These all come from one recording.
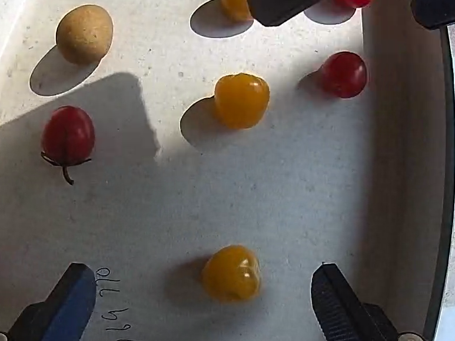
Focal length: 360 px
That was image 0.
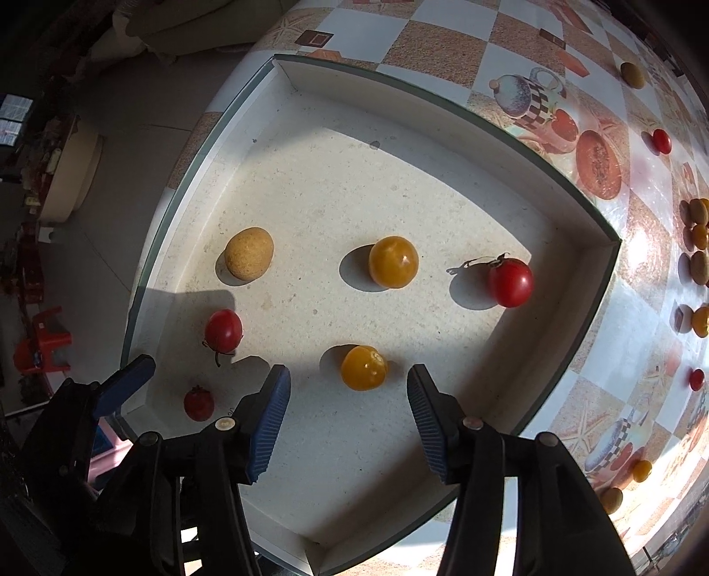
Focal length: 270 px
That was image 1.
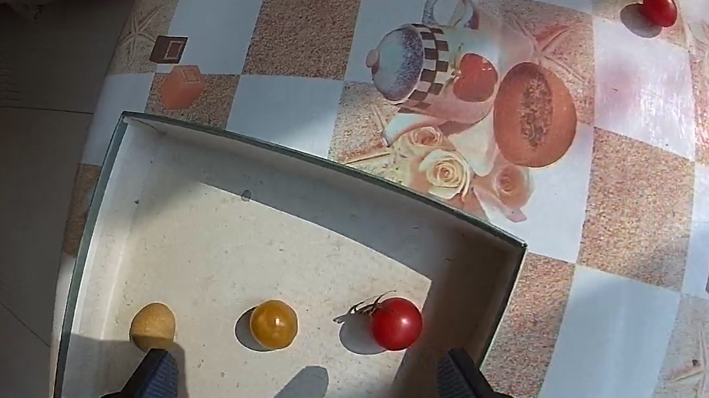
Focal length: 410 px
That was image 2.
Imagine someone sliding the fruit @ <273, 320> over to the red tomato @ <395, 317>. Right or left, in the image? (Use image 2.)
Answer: right
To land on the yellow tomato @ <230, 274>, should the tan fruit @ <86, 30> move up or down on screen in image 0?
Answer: down
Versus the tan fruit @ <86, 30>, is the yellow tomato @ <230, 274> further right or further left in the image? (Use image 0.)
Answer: right
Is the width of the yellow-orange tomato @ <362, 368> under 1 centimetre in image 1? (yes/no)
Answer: no
